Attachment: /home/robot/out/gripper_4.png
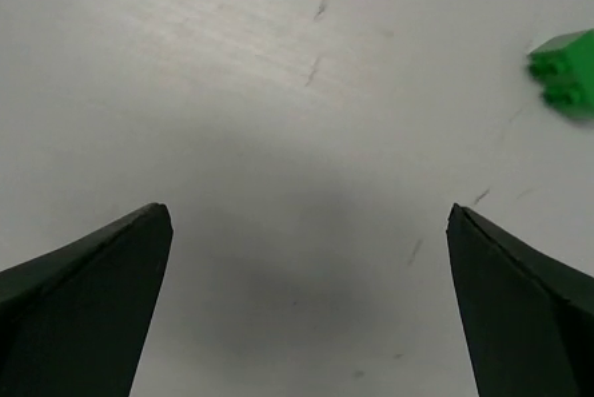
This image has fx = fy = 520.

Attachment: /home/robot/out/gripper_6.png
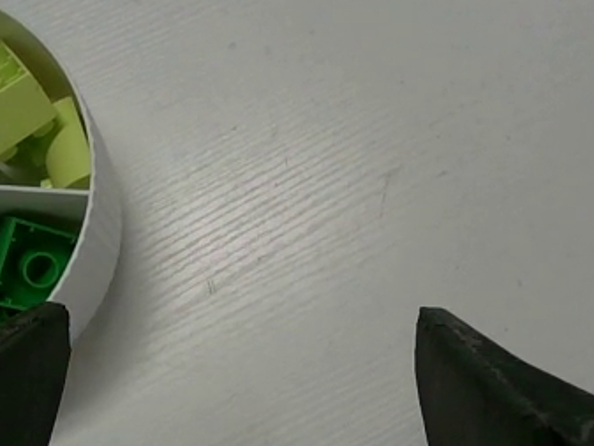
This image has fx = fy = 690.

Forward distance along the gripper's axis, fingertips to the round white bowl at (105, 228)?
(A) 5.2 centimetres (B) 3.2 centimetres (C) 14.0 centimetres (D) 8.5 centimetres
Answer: D
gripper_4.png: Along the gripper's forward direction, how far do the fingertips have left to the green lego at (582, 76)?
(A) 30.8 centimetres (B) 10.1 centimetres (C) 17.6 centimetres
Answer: B
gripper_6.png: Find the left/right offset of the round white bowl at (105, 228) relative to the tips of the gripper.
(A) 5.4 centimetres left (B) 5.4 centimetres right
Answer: A
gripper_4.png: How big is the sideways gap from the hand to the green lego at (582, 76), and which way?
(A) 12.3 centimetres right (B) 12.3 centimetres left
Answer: A
